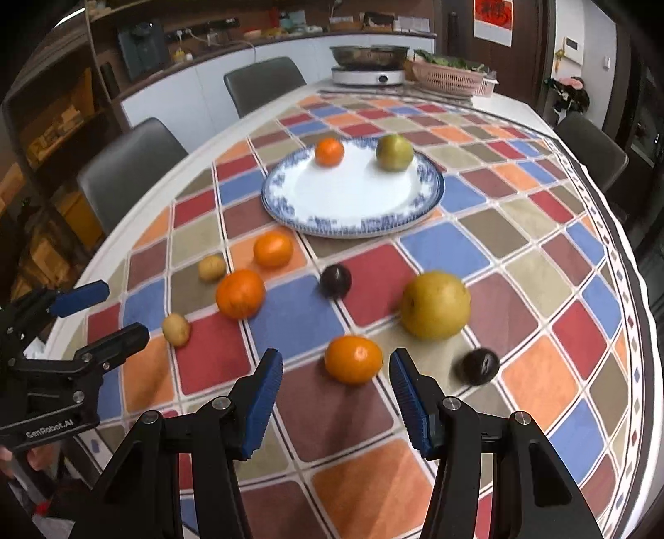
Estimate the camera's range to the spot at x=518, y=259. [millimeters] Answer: 212
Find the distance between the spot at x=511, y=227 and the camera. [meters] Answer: 0.237
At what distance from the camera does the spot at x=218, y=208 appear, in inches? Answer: 11.8
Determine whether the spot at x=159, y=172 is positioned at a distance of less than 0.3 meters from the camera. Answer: No.
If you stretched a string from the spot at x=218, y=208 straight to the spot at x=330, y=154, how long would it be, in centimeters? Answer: 16.3
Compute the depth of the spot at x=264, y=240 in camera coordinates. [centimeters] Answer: 21.6
